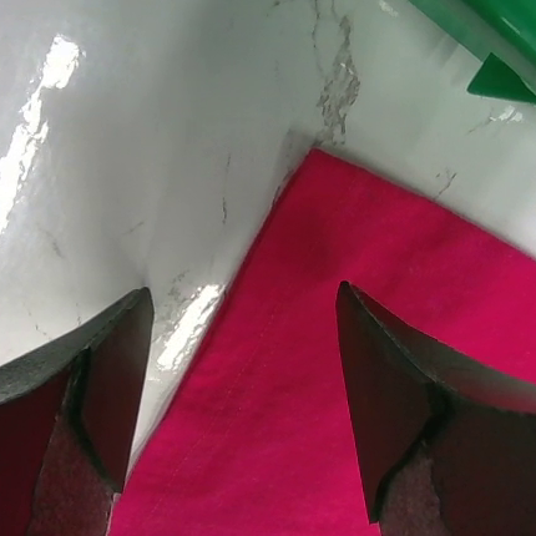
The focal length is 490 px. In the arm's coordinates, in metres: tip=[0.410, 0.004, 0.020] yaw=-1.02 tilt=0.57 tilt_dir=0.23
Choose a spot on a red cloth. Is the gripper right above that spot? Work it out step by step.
Red cloth: pixel (249, 454)
Spot straight below the gripper: (238, 289)
Error right in the image ≈ 0.004 m
Error up in the image ≈ -0.070 m
Image right, in the arm's axes = (cos(yaw), sin(yaw)) = (cos(-1.02), sin(-1.02)) = (0.523, -0.852)
Image up, in the arm's axes = (-sin(yaw), cos(yaw)) = (0.852, 0.523)
Move = error right × image right + error up × image up = 0.004 × (0.523, -0.852) + (-0.070) × (0.852, 0.523) = (-0.058, -0.040) m
Goal = tip + move = (0.410, 0.004) + (-0.058, -0.040) = (0.352, -0.036) m
Distance to move = √((-0.058)² + (-0.040)²) = 0.070 m
Lined up (within 0.02 m)? 0.070 ≥ 0.02, so no
